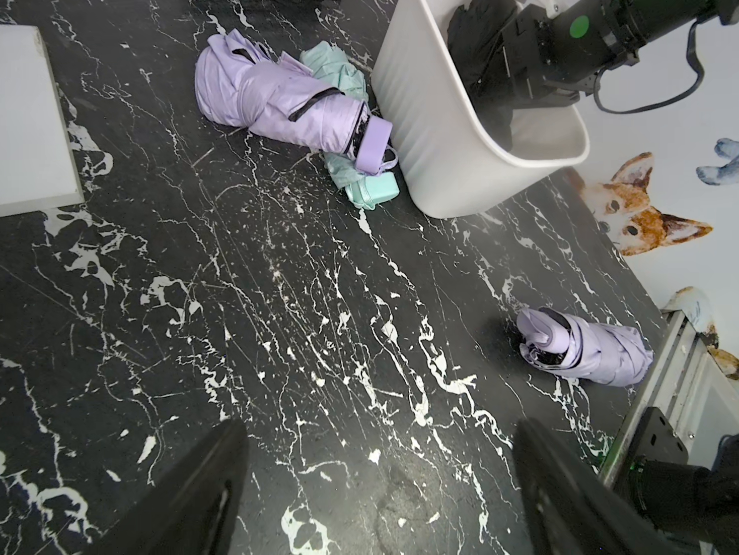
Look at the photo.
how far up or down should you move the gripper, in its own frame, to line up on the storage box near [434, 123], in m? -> You'd move 0.039 m up.
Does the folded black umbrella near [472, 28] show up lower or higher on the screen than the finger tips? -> The folded black umbrella near [472, 28] is higher in the image.
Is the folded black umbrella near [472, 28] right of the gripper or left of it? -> From what I can see, right.
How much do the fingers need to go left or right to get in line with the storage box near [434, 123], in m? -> Roughly 0.050 m right.
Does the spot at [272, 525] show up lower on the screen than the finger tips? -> Yes.
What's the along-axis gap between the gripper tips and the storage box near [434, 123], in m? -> 0.277 m in the pointing direction.
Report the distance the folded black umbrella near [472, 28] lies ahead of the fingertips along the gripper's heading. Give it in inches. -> Around 13.0 in to go.
